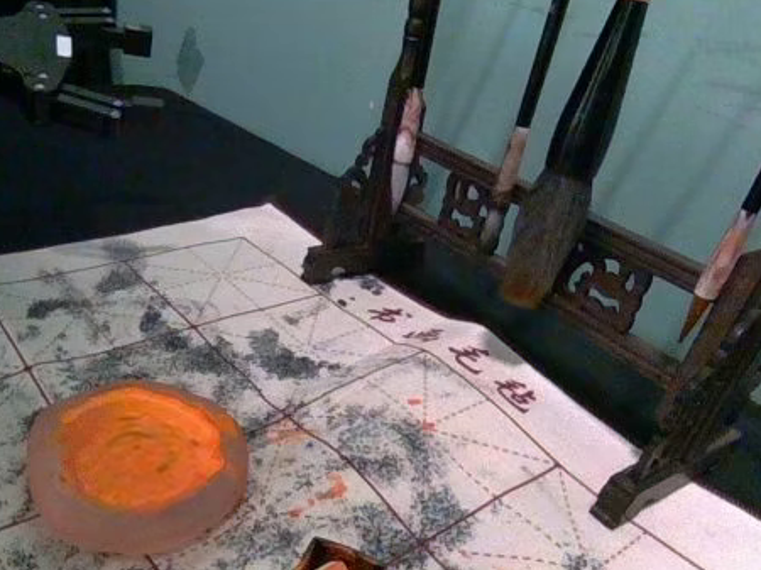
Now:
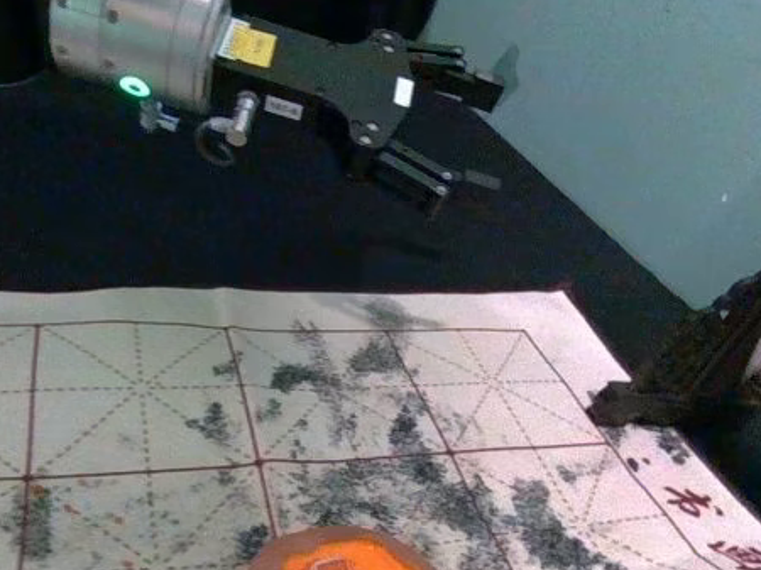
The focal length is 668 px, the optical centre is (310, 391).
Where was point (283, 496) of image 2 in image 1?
[54, 385]
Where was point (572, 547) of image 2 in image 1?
[301, 362]
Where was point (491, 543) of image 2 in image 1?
[236, 374]
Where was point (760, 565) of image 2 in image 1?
[437, 336]
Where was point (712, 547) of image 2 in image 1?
[405, 336]
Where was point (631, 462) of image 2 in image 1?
[341, 302]
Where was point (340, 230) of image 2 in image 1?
[67, 198]
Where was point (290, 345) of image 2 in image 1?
[39, 288]
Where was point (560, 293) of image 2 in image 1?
[268, 205]
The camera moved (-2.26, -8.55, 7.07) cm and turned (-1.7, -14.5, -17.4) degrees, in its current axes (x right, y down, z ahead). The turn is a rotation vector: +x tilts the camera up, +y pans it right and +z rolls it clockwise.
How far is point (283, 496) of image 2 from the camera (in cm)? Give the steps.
In image 1: (54, 385)
Lens distortion: small
Corrected for the turn = (54, 385) rotated by (1.7, 14.5, 17.4) degrees = (247, 319)
Shift in y = 319 - 496 = -177 px
Pixels from centre = 319 - 391 = -72 px
Depth = (focal length · move down - pixels from centre · move ahead) / shift = (668 · (-8.55) - (-72) · 7.07) / (-177) = (-5711.4 - (-509.04)) / (-177) = -5202.36 / (-177) = 29.4 cm
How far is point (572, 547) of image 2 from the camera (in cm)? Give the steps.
In image 1: (301, 362)
Lens distortion: small
Corrected for the turn = (301, 362) rotated by (1.7, 14.5, 17.4) degrees = (483, 366)
Shift in y = 366 - 547 = -181 px
Pixels from centre = 366 - 391 = -25 px
Depth = (focal length · move down - pixels from centre · move ahead) / shift = (668 · (-8.55) - (-25) · 7.07) / (-181) = (-5711.4 - (-176.75)) / (-181) = -5534.65 / (-181) = 30.6 cm
